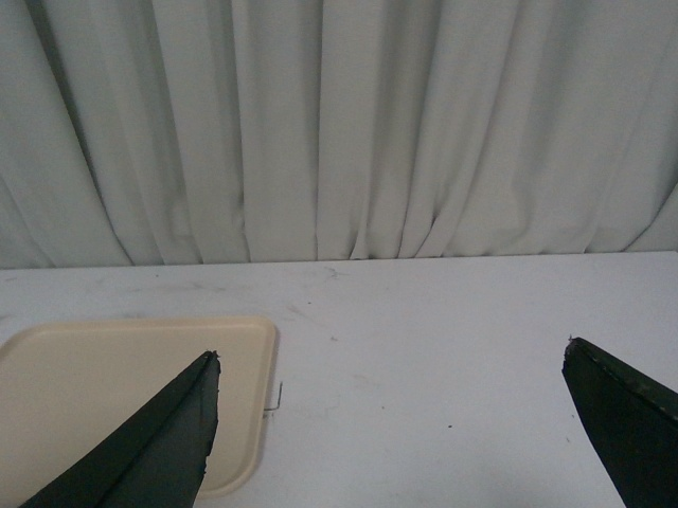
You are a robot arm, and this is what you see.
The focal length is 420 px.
| lens-to-pixel x=48, y=188 distance | 22 in |
| viewer distance to pixel x=428, y=238 | 25 in |
| line length pixel x=594, y=309 to pixel x=123, y=325 | 24 in |
| distance pixel x=379, y=372 to pixel x=355, y=39 | 14 in |
